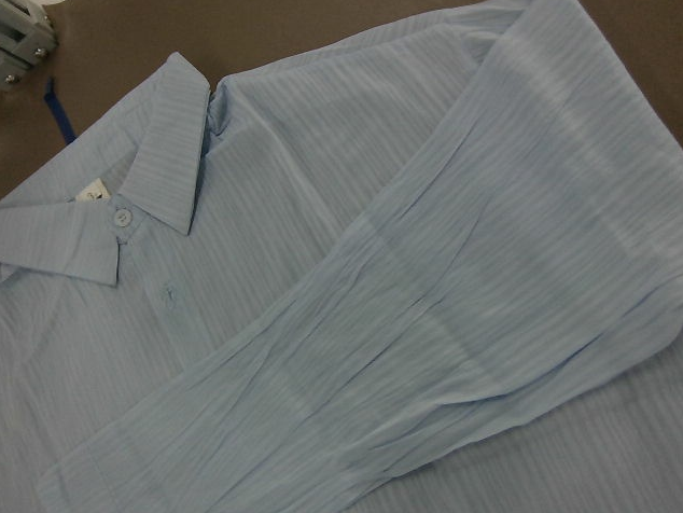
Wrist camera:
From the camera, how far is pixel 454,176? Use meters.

0.279 m

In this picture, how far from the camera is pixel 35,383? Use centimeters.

35.6 cm

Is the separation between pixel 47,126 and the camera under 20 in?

yes

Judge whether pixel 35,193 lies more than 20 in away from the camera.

no

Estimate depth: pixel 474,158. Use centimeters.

27.7 cm

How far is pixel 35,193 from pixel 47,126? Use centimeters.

5.3 cm

